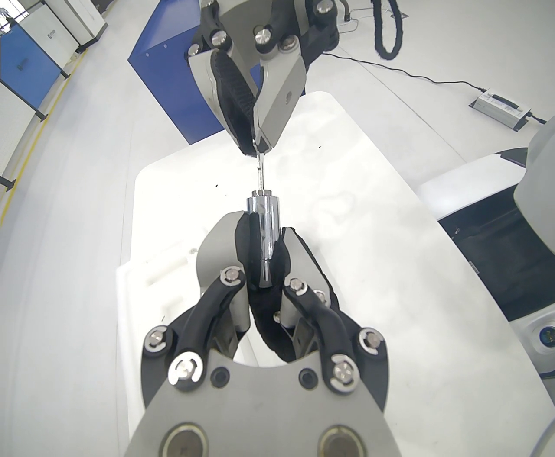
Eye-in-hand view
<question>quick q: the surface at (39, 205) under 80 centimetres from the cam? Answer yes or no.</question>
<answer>No.</answer>
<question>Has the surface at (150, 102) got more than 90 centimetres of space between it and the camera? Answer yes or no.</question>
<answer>Yes.</answer>
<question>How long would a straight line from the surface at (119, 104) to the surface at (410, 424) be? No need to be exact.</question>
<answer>321 centimetres.</answer>
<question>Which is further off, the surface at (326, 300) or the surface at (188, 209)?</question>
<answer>The surface at (188, 209).</answer>
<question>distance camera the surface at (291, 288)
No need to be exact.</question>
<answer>9 centimetres.</answer>
